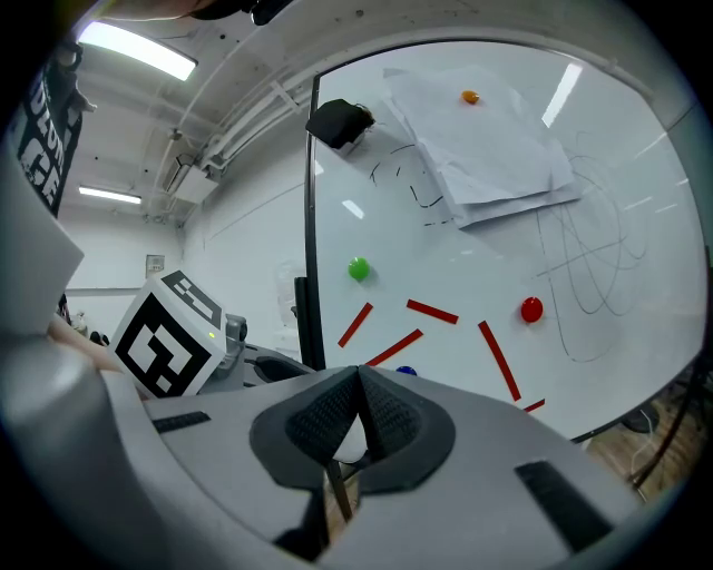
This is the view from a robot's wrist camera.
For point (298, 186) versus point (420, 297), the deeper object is point (298, 186).
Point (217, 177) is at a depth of 78 inches.
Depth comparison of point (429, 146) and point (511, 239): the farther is point (429, 146).
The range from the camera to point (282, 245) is 60 inches.
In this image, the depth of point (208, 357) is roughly 3 inches.
